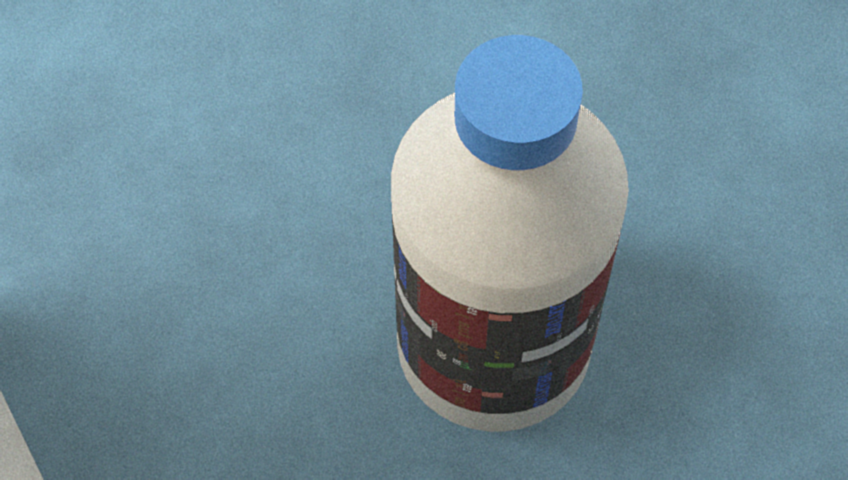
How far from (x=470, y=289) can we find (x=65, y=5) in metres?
0.234

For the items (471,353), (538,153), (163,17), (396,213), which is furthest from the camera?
(163,17)

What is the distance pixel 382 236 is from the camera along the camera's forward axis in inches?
20.25

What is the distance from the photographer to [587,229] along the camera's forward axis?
391 millimetres

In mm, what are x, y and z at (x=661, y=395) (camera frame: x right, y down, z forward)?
(74, 49, 488)

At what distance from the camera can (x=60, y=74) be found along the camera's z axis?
1.784 feet

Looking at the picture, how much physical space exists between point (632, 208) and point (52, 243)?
0.192m

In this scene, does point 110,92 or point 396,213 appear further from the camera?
point 110,92

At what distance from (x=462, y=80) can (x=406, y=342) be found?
0.390ft

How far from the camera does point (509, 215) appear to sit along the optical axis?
381mm

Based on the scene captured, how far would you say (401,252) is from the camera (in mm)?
415

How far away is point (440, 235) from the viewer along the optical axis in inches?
15.40

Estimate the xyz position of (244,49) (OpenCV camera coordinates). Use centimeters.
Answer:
(-6.3, -6.7, 54.9)

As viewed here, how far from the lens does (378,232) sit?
1.690ft

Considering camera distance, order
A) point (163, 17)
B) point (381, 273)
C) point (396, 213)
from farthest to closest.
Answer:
point (163, 17) > point (381, 273) > point (396, 213)

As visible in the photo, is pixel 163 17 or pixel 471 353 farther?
pixel 163 17

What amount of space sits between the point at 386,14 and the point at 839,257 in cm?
17.8

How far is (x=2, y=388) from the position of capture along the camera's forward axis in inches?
19.28

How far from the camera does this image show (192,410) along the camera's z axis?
0.486 meters

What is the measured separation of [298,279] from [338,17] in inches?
4.10

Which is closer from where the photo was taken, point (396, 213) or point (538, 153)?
point (538, 153)

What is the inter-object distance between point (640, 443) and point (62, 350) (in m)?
0.184

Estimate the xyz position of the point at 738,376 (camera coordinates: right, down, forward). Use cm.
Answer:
(9.9, 4.3, 49.1)
